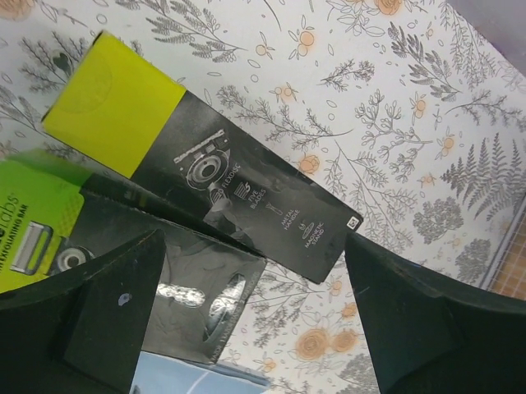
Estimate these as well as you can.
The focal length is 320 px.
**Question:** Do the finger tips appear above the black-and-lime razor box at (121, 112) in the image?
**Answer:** no

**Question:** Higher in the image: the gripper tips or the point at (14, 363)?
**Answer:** the gripper tips

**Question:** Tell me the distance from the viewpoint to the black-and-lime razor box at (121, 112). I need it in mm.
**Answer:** 147

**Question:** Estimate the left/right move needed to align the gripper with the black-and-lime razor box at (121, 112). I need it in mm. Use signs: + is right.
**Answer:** -61

